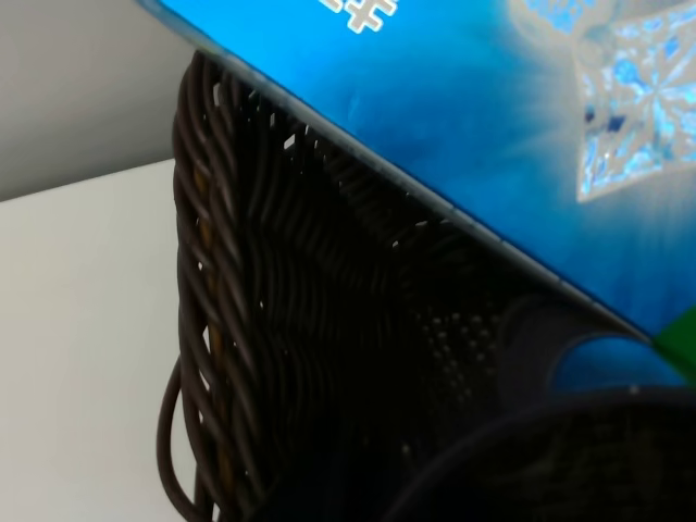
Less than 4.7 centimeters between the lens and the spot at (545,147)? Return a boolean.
False
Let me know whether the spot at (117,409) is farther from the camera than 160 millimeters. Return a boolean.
True
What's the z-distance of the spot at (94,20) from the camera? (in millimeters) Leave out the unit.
232
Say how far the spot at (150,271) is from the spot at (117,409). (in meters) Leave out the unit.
0.049
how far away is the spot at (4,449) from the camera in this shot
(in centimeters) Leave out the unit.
23.2
